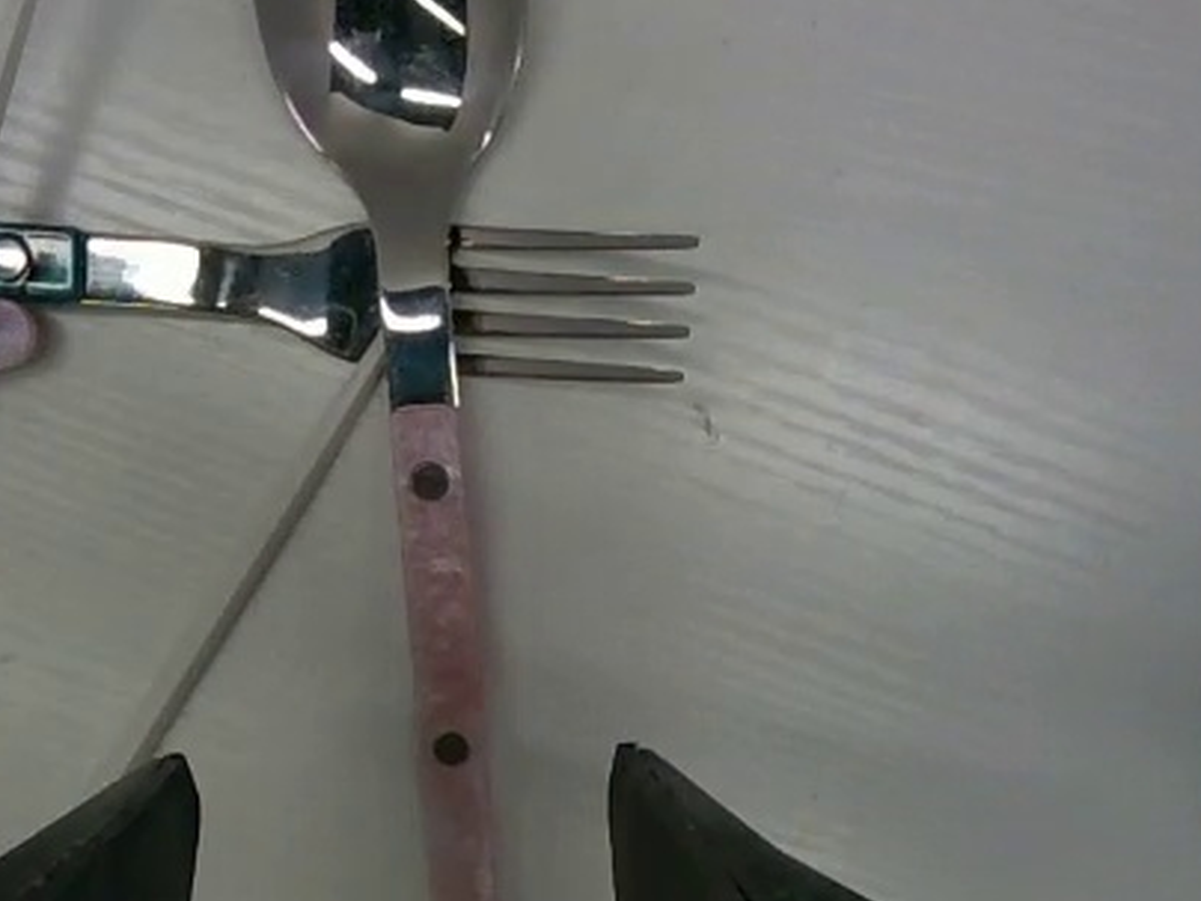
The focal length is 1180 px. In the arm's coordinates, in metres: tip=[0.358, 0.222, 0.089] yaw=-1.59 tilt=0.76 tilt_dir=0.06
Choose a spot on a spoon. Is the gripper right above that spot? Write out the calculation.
Spoon: pixel (387, 4)
Spot straight below the gripper: (435, 702)
Gap right in the image ≈ -0.004 m
Gap up in the image ≈ 0.107 m
Image right, in the arm's axes = (cos(yaw), sin(yaw)) = (cos(-1.59), sin(-1.59)) = (-0.019, -1.000)
Image up, in the arm's axes = (-sin(yaw), cos(yaw)) = (1.000, -0.019)
Move = gap right · image right + gap up · image up = -0.004 · (-0.019, -1.000) + 0.107 · (1.000, -0.019) = (0.107, 0.002) m
Goal = tip + move = (0.358, 0.222) + (0.107, 0.002) = (0.465, 0.224) m
Length of the move = √(0.107² + 0.002²) = 0.107 m
Lined up (within 0.02 m)? 0.107 ≥ 0.02, so no
